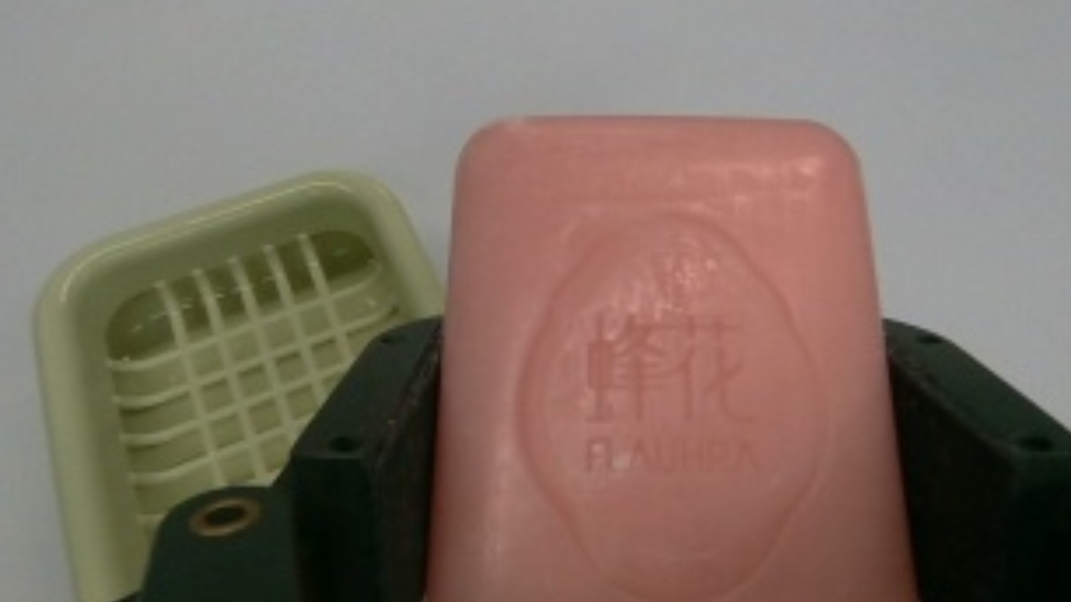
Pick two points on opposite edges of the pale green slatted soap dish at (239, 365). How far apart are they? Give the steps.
Physical size: about 9.0 cm
Edge pixels: (55, 463), (386, 193)
Size in the image = sqrt((386 - 55)^2 + (463 - 193)^2) = 427 px
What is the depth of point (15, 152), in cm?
22.4
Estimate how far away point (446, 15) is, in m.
0.26
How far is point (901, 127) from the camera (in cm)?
24.7
